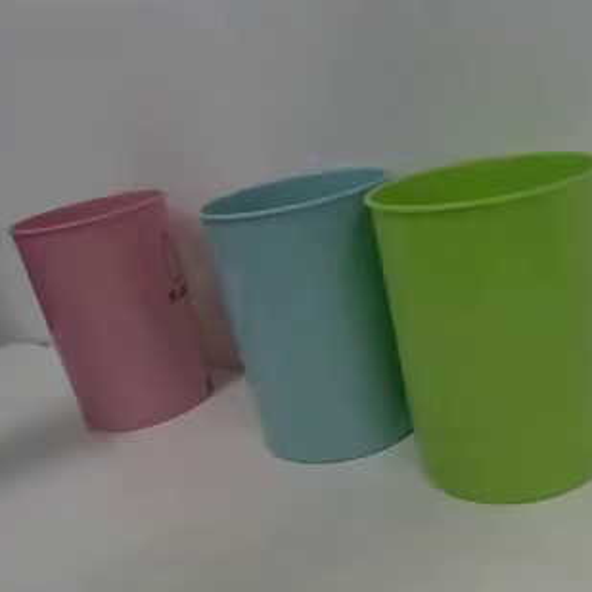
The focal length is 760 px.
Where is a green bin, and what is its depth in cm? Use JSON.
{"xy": [495, 301], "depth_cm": 46.1}
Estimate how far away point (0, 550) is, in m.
0.615
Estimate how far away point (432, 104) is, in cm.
57.0
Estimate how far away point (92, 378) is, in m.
0.758
